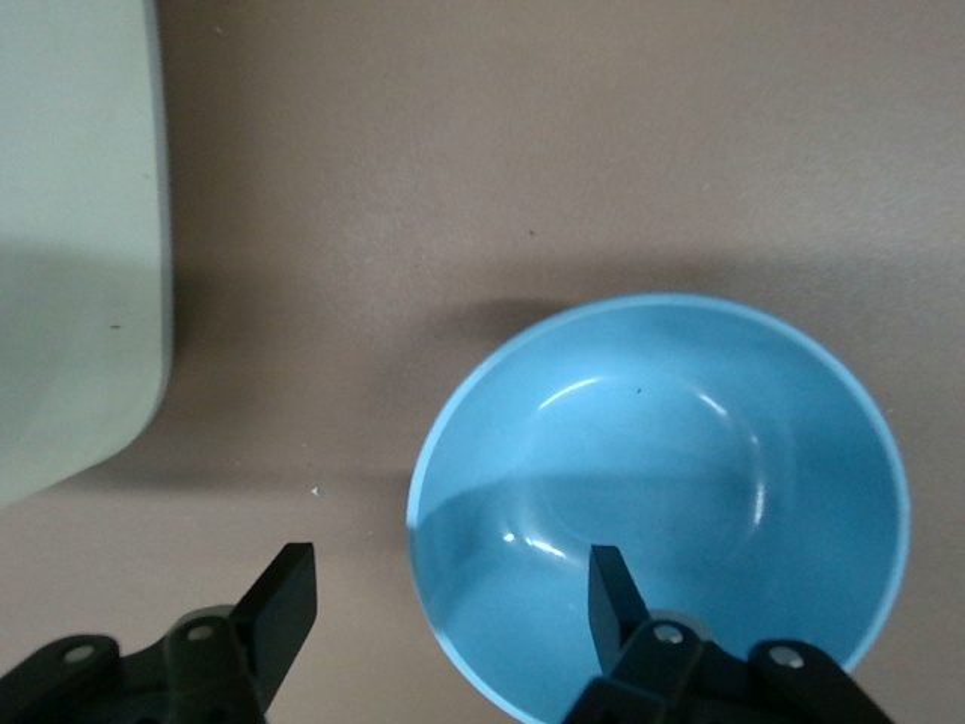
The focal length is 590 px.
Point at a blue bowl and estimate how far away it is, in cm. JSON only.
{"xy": [662, 498], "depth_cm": 20.5}
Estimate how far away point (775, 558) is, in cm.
19.1
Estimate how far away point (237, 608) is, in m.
0.121
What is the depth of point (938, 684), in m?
0.225
